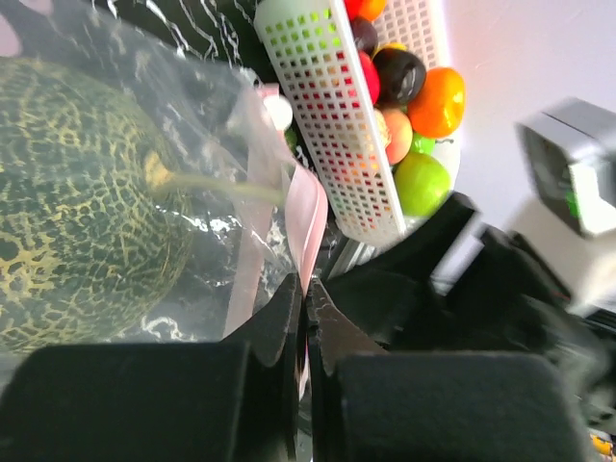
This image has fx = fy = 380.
Q1. what is distance of the spot at pixel (330, 153) to the camera
No need to be exact.
A1. 38 cm

Q2. camera to the spot at pixel (436, 325) distance pls
No need to be exact.
A2. 19 cm

Q3. Could you check if the spot at pixel (169, 122) is closer to the camera than 20 cm? (Y/N)
A3. N

Q4. the depth at the spot at pixel (321, 324)? No need to be exact.
A4. 9 cm

Q5. What is the depth value of the spot at pixel (537, 269)? No need to be exact.
A5. 16 cm

Q6. Please compute the straight-line distance between the spot at pixel (330, 153) and the spot at pixel (321, 324). No need to be exact.
A6. 31 cm

Q7. At what distance from the camera does the spot at pixel (144, 151) appear? No need to be exact.
A7. 26 cm

